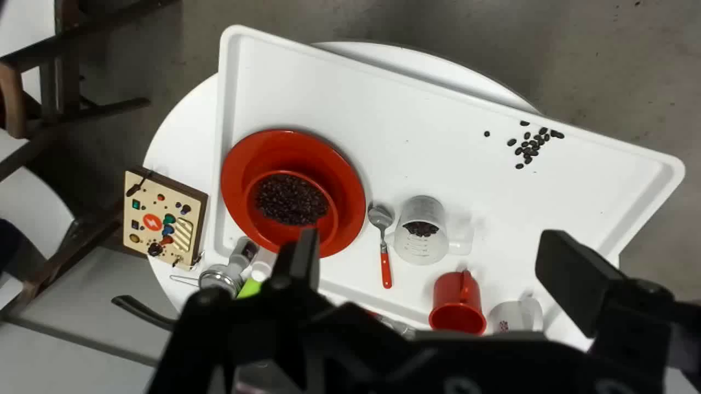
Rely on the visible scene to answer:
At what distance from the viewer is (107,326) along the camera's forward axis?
1650 millimetres

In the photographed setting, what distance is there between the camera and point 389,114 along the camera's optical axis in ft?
1.96

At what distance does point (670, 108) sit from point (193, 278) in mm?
1489

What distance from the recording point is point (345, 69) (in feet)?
1.89

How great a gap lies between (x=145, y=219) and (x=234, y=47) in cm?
40.3

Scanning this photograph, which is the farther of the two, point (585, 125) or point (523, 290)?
point (585, 125)

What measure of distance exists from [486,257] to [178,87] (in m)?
1.38

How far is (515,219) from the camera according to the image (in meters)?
0.64

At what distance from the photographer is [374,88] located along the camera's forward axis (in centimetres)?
58.2

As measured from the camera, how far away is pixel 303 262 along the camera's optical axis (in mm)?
130

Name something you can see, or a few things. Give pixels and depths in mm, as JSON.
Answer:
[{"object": "spoon", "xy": [385, 262], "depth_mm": 725}]

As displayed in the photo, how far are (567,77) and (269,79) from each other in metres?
1.09

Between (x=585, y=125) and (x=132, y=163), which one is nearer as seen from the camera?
(x=585, y=125)

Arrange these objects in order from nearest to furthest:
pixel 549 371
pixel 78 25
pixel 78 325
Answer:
pixel 549 371
pixel 78 25
pixel 78 325

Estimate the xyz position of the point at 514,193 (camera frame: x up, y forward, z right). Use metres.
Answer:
(0.005, 0.619, 0.254)

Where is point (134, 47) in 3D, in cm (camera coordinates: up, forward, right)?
(57.2, 153.6, -82.0)

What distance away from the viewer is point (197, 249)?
0.83 m

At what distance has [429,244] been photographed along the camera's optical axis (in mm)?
630
